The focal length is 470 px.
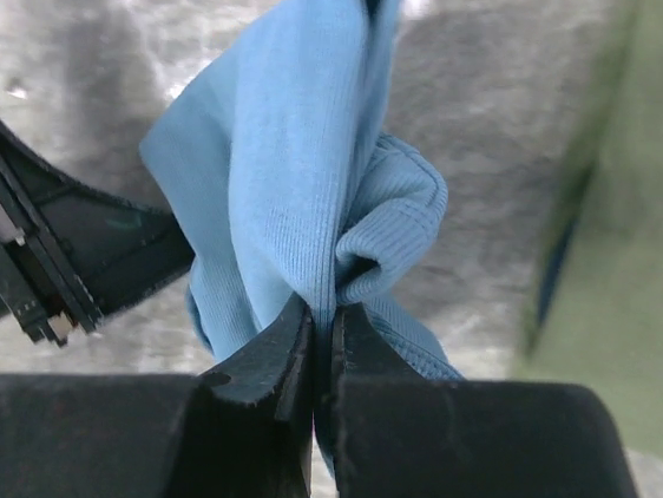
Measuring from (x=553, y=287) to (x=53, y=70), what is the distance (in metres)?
0.295

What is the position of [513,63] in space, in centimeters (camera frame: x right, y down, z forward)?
(8.7, -8.9, 21.5)

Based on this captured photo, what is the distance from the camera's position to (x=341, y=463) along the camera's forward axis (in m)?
0.031

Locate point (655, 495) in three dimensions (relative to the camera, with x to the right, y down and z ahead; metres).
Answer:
(0.190, 0.145, 0.269)

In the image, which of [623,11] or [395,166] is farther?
[623,11]

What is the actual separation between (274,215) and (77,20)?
0.670 feet

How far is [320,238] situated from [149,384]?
0.093 m

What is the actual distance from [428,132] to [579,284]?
4.01 inches

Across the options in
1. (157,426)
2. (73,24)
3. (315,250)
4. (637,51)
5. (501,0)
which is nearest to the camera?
(157,426)

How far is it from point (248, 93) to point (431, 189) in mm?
71

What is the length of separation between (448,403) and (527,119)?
0.221 meters

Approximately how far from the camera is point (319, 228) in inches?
4.97

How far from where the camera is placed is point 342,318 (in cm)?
10.9

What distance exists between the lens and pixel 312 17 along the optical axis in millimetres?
144

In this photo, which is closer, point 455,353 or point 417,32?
point 417,32

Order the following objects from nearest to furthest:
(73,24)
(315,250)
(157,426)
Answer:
1. (157,426)
2. (315,250)
3. (73,24)

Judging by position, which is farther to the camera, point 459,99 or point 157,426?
point 459,99

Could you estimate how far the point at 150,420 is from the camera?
0.107 ft

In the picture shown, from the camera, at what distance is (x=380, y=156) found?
0.141 m

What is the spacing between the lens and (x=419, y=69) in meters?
0.225

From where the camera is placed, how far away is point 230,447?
1.81 inches

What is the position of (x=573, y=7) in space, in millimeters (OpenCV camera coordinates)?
(111, -110, 203)

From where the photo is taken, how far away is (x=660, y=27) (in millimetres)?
183
